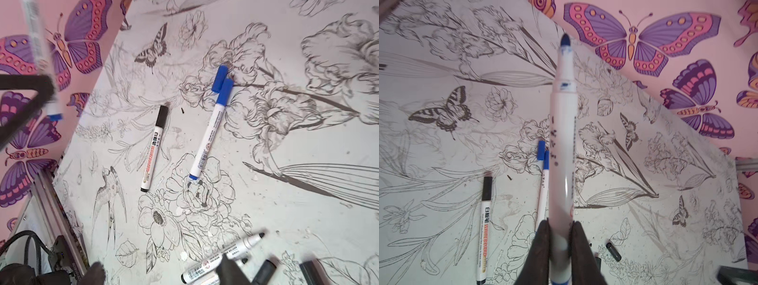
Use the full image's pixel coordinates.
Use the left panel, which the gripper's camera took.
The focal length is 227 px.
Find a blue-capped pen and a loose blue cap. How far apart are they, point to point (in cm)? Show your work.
Blue-capped pen: pixel (210, 134), depth ~ 31.0 cm
Loose blue cap: pixel (220, 77), depth ~ 31.5 cm
Offset in the image plane ~ 7.6 cm
Depth offset = 31.5 - 31.0 = 0.5 cm
Straight-line distance = sqrt(offset in the image plane**2 + depth offset**2) = sqrt(7.6**2 + 0.5**2) = 7.6 cm
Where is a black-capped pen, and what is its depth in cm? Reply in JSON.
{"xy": [154, 148], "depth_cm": 37.2}
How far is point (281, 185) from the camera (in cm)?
25.6
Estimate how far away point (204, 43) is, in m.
0.354
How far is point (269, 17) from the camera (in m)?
0.295
